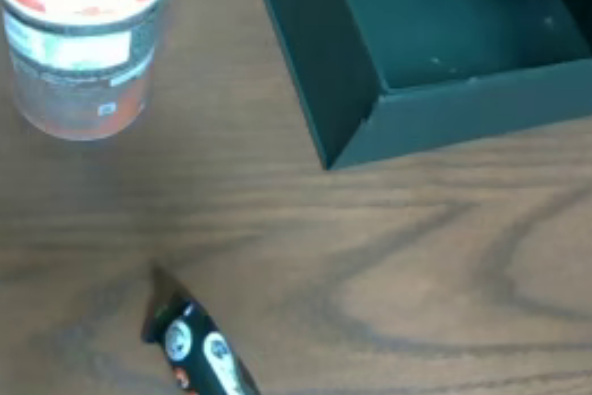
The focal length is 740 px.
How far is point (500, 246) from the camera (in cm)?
38.0
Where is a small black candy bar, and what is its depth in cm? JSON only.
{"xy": [216, 384], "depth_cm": 28.8}
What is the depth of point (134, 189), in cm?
35.1
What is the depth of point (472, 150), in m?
0.404
